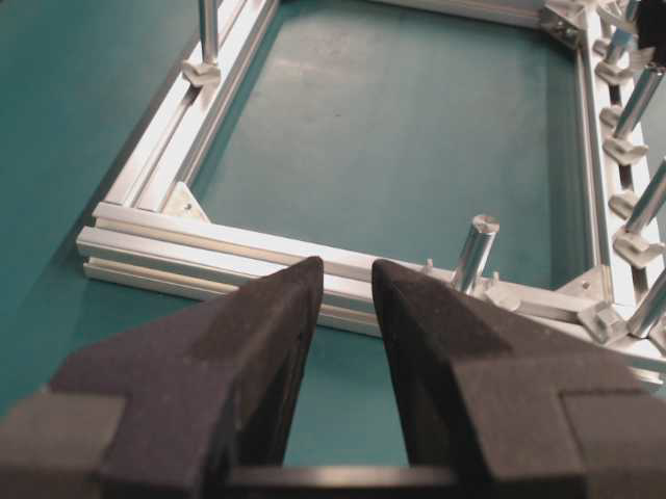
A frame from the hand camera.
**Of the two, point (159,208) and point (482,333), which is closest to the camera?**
Point (482,333)

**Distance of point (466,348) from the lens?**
83 millimetres

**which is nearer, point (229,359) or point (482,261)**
Point (229,359)

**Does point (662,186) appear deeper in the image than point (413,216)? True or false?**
False

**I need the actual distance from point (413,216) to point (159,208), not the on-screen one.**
151 millimetres

